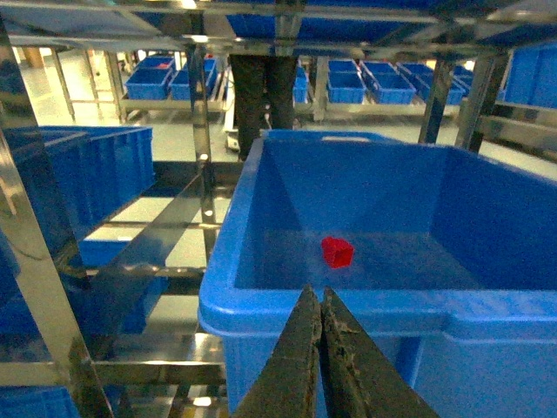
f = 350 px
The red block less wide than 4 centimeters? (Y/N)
N
